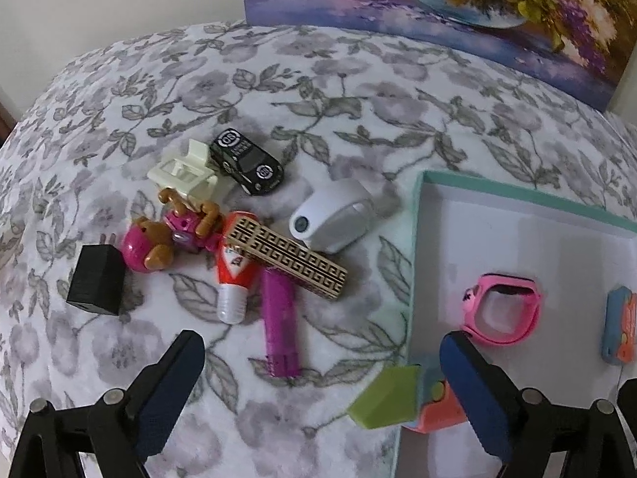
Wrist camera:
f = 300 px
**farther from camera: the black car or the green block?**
The black car, I'd say.

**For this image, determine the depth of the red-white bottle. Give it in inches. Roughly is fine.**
The red-white bottle sits about 7 in away.

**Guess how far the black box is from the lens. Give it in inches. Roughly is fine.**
It's roughly 7 in from the lens.

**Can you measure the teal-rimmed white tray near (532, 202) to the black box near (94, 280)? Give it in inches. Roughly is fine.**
Around 14 in.

